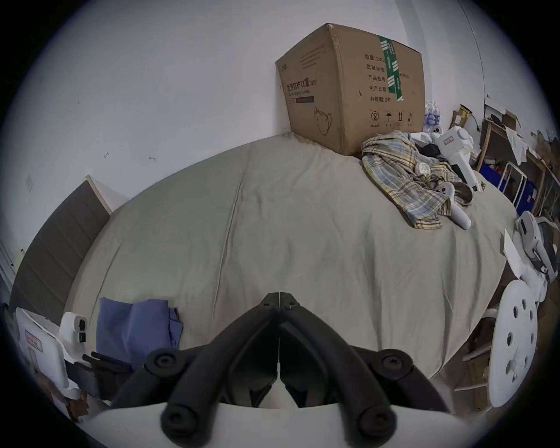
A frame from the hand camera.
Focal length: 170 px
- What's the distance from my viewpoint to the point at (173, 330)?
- 195 mm
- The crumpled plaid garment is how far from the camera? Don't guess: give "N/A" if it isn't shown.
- 323 mm
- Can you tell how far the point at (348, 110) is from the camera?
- 440 mm
